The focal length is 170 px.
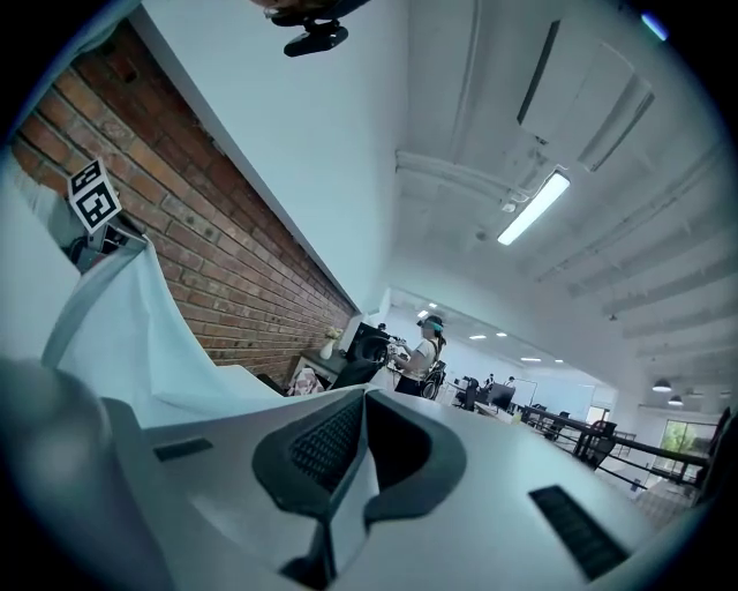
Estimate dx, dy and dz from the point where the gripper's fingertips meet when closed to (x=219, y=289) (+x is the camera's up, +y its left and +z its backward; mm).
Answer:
(106, 598, -476)

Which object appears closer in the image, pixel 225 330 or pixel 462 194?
pixel 225 330

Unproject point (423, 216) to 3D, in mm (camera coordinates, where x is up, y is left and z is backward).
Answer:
(1271, -821, -2370)

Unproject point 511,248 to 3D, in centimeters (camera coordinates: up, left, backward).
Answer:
(90.1, -241.4, -239.5)

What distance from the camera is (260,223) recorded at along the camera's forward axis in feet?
2.118

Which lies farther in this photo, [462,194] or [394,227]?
[394,227]

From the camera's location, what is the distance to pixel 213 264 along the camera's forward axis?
52.2 cm

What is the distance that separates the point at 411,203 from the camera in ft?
7.263

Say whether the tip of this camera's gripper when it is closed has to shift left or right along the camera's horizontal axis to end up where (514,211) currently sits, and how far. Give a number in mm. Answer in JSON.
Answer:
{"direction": "right", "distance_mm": 1591}

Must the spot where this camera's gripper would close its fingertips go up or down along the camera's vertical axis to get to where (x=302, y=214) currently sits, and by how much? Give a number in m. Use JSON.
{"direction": "up", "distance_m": 0.442}

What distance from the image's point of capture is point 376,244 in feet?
6.548

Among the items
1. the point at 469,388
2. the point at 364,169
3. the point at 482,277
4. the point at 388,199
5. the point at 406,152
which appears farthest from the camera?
the point at 482,277

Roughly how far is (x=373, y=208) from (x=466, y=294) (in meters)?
2.213

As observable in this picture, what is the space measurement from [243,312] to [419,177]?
75.07 inches

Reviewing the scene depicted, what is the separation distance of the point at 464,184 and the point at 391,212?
93.8 cm

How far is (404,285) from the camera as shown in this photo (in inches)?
113.76

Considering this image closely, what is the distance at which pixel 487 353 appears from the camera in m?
4.278

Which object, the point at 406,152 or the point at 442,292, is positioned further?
the point at 442,292

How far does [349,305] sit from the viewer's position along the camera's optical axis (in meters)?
2.428

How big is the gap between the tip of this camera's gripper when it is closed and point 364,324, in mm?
1856

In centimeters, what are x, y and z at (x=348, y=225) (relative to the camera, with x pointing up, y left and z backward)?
(53.5, 13.7, -115.8)

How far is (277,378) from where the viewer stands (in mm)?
1274

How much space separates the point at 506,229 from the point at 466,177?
0.843 meters

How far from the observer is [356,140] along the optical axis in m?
0.766

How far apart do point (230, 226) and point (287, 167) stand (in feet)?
0.999

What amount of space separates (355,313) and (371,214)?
1.718 metres

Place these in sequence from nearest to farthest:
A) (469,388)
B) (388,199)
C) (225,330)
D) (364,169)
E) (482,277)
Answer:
(225,330) < (364,169) < (388,199) < (469,388) < (482,277)
